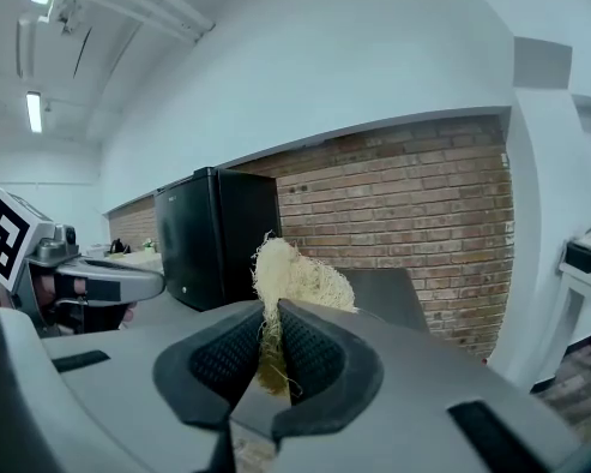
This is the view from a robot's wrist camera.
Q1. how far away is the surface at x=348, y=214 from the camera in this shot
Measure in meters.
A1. 0.895 m

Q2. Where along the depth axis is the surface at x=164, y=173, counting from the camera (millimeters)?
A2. 1277 mm

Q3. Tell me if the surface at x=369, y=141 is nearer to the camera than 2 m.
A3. Yep

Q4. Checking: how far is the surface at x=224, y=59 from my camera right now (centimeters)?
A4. 85.3 cm

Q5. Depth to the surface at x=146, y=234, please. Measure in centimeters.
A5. 180.7 cm

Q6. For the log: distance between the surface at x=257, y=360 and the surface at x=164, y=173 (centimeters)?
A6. 173.0 cm

